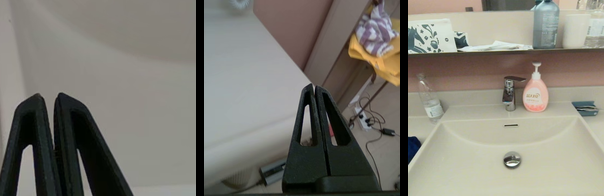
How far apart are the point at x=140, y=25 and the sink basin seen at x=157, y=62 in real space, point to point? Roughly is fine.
approx 5 cm
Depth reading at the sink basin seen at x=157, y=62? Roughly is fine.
Around 52 cm.
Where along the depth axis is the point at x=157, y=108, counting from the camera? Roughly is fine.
Around 45 cm.
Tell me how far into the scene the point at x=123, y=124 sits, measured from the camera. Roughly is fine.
The depth is 41 cm.
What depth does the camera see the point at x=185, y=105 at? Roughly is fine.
Its depth is about 46 cm.
